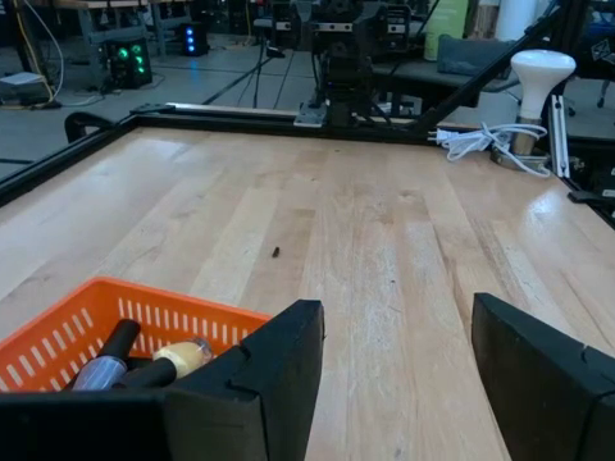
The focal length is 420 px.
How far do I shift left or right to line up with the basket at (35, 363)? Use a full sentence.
The lateral offset of the basket at (35, 363) from the gripper fingertips is 7.7 inches to the left.
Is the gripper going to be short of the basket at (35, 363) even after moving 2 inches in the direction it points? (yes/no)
yes
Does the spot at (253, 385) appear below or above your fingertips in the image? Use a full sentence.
In the image, the spot at (253, 385) is below the fingertips.
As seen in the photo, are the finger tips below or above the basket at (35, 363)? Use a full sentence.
In the photo, the finger tips are above the basket at (35, 363).
